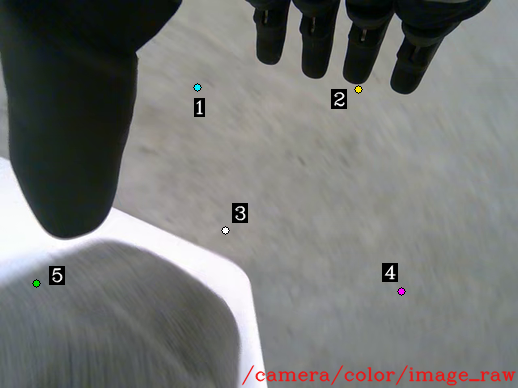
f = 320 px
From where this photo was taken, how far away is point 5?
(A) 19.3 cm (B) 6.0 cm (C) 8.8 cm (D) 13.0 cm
A
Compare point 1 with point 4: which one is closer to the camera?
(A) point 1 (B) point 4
A
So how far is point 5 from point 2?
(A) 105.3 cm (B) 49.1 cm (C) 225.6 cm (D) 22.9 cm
B
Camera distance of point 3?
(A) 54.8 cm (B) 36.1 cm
A
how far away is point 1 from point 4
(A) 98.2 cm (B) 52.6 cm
B
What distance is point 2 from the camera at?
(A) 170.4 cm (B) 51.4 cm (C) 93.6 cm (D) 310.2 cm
B
